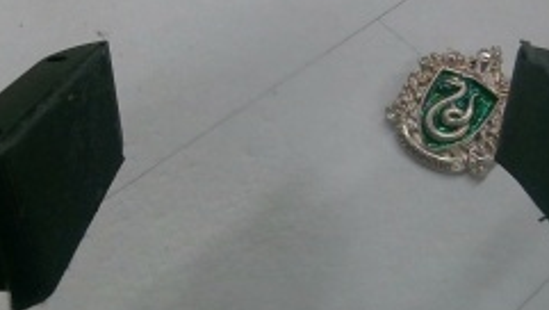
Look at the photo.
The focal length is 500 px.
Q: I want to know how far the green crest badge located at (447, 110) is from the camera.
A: Approximately 5.6 in.
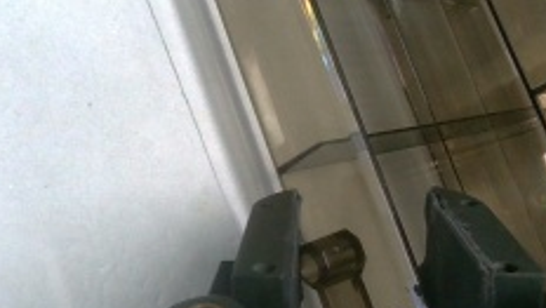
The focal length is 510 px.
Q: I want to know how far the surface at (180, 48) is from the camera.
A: Approximately 5.0 in.
